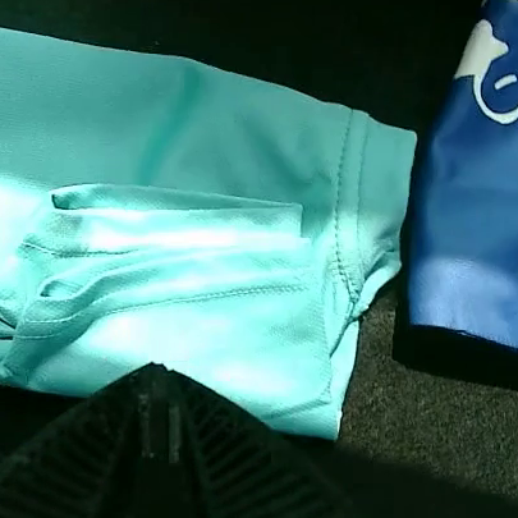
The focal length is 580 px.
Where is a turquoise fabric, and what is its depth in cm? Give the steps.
Location: (37, 212)
Opposite edges: (59, 392), (99, 49)
Size in the image = √((99 − 59)² + (392 − 49)²) = 345 px
True size ≈ 14.2 cm
Distance from the camera = focal length × true size ÷ size in the image = 580 × 14.2 ÷ 345 = 23.9 cm
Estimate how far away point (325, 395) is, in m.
0.236
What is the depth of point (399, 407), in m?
0.257
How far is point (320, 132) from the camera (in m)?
0.235
